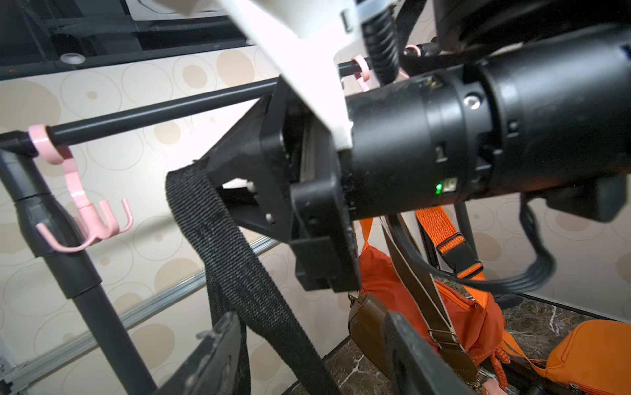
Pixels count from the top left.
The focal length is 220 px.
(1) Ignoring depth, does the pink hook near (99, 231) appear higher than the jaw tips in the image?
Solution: Yes.
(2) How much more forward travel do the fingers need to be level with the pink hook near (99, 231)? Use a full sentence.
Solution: In the pointing direction, the distance still to close between the jaws and the pink hook near (99, 231) is 11.2 cm.
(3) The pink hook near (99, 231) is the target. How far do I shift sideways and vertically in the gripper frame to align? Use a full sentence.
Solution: It's 20.4 cm to the left and 3.4 cm down in the gripper's frame.
